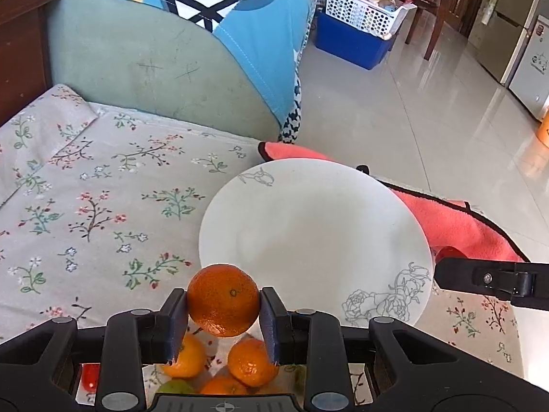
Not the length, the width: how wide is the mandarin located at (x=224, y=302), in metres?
Best guess: 0.031 m.

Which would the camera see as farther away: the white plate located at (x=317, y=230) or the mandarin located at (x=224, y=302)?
The white plate is more distant.

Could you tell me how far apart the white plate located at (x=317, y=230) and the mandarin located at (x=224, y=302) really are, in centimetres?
The distance is about 20.5 cm.

